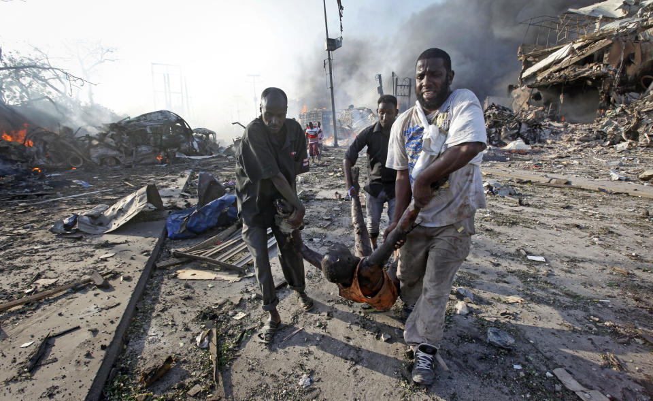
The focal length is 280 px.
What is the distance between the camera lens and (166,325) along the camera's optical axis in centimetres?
240

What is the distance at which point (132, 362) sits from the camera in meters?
2.02

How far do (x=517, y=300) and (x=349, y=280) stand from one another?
1.77 m

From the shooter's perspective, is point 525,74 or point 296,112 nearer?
point 525,74

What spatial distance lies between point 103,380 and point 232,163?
12.0 m

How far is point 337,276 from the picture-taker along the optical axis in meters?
1.72

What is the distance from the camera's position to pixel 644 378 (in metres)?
1.72

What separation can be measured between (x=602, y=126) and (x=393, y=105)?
51.3 feet

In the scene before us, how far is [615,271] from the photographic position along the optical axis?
9.68 ft

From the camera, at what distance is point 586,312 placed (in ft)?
7.66

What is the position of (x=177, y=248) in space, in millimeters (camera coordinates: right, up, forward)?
(-2073, -673, 3961)

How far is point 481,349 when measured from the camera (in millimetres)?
2002

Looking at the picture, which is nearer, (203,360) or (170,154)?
(203,360)

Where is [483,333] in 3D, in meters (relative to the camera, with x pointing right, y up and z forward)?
(1.18, -1.01, 2.15)

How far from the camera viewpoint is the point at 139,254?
3584 mm

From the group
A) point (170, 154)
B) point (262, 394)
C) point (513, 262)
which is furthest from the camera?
point (170, 154)

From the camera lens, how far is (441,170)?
144 centimetres

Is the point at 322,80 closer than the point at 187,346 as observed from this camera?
No

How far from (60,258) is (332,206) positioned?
405 cm

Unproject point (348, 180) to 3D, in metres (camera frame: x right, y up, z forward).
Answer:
(0.24, 0.21, 3.04)

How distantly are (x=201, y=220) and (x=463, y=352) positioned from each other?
3849 mm

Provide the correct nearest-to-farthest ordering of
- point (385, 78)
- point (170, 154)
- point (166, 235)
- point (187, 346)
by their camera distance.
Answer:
point (187, 346) < point (166, 235) < point (170, 154) < point (385, 78)

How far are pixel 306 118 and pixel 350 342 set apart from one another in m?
29.8
